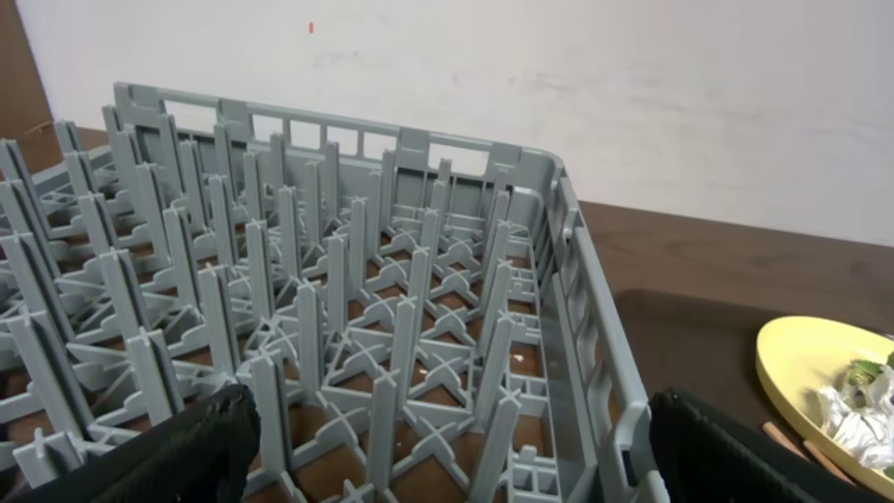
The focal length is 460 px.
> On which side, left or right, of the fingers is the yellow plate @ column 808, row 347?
right
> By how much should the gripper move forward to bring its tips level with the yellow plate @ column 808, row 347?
24.4 centimeters
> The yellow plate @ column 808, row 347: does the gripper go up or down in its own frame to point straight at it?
down
